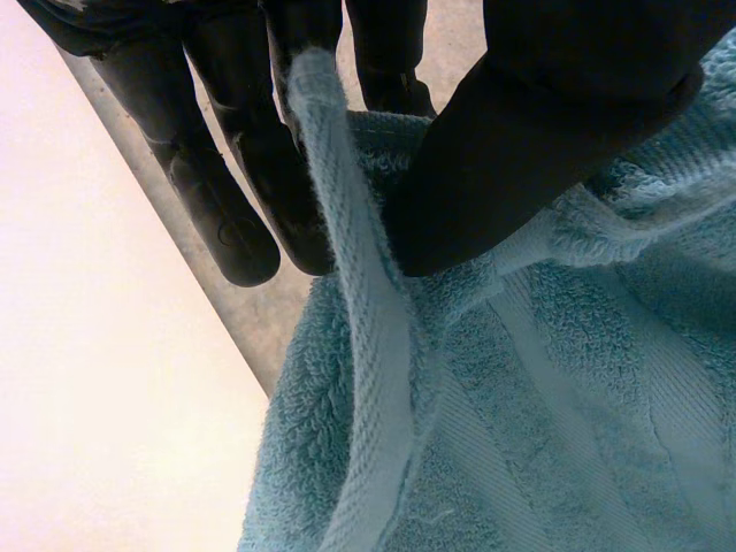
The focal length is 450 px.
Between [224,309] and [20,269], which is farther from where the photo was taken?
[224,309]

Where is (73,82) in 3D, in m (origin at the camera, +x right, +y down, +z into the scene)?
(-0.420, -0.281, 0.634)

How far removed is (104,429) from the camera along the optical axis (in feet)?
1.700

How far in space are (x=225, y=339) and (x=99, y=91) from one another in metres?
0.410

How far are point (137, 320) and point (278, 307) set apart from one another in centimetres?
18.8

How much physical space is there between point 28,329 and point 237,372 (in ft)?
0.813

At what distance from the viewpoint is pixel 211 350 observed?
0.613 meters

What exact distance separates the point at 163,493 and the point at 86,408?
13.6 cm

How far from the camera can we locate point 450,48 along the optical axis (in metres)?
0.666

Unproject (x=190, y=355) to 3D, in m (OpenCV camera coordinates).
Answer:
(-0.237, 0.101, 0.598)

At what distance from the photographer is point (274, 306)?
0.666m

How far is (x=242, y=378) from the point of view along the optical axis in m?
0.633

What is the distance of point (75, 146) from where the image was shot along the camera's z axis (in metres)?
0.604

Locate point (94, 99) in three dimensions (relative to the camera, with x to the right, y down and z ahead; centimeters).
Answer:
(-39.7, -26.2, 64.8)

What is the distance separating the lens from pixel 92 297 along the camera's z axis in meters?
0.554

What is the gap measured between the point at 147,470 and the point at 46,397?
0.140 metres

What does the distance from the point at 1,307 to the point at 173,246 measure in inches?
8.31

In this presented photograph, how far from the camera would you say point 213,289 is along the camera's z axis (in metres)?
0.669

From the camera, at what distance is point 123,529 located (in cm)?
50.7
